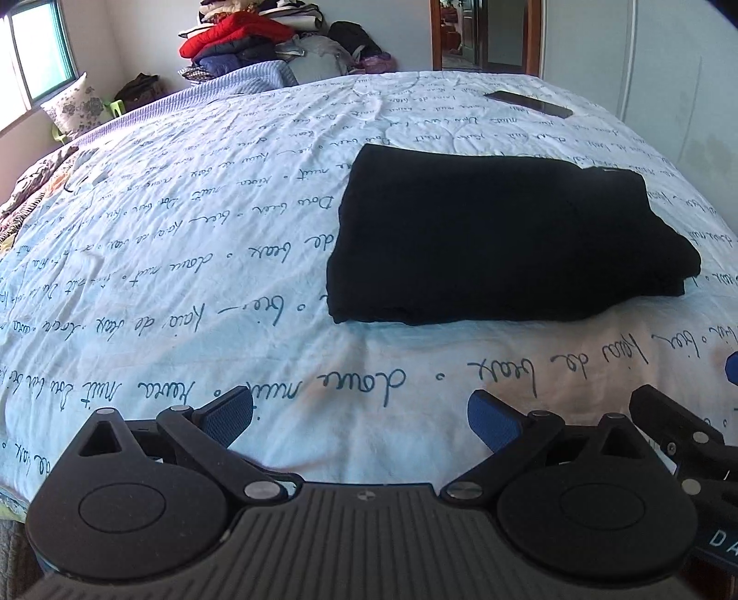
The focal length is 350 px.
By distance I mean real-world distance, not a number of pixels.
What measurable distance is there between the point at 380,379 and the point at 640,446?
5.12 inches

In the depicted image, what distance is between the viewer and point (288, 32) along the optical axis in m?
1.587

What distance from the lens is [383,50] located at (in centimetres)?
201.8

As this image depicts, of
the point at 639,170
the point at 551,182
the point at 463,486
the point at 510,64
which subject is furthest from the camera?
the point at 510,64

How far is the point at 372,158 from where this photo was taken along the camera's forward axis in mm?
323

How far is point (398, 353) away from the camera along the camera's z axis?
185 millimetres

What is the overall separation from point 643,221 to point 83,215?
2.299 ft

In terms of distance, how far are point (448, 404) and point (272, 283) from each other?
0.480 feet

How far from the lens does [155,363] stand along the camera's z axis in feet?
0.632

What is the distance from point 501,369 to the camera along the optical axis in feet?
0.542

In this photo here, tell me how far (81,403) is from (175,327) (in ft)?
0.313

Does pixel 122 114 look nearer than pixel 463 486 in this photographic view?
No

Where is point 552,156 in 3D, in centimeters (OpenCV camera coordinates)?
(22.1, -17.8, 33.2)

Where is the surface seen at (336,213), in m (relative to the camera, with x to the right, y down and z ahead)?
(-0.024, -0.082, 0.288)

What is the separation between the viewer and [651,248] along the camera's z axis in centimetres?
18.1

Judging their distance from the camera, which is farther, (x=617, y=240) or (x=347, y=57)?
(x=347, y=57)

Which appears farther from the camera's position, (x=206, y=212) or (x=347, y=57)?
(x=347, y=57)

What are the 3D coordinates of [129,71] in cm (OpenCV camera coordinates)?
(-209.0, -210.3, 193.8)

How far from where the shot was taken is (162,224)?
1.062 ft

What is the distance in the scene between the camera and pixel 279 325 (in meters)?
0.208

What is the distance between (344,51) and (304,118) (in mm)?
1838

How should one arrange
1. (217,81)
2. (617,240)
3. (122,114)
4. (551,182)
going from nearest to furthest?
(617,240)
(551,182)
(217,81)
(122,114)

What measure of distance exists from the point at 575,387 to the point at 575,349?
0.084 ft
